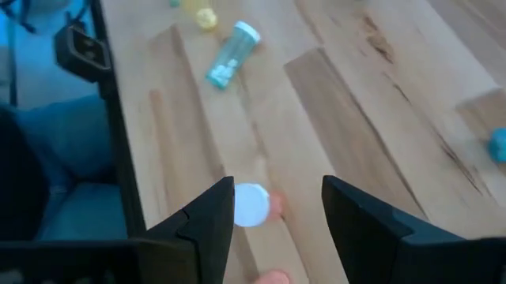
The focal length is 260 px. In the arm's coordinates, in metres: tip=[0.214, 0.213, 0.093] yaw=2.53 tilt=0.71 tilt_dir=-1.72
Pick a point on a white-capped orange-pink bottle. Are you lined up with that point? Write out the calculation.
White-capped orange-pink bottle: pixel (257, 205)
Where the gripper would land if lowered vertically: (318, 197)
Gap right in the image ≈ -0.027 m
Gap up in the image ≈ -0.007 m
Image right, in the arm's axes = (cos(yaw), sin(yaw)) = (cos(2.53), sin(2.53)) = (-0.819, 0.574)
Image up, in the arm's axes = (-sin(yaw), cos(yaw)) = (-0.574, -0.819)
Move = gap right × image right + gap up × image up = -0.027 × (-0.819, 0.574) + (-0.007) × (-0.574, -0.819) = (0.026, -0.010) m
Goal = tip + move = (0.214, 0.213) + (0.026, -0.010) = (0.240, 0.203) m
Distance to move = √(0.026² + (-0.010)²) = 0.028 m
Lined up (within 0.02 m)? 0.028 ≥ 0.02, so no
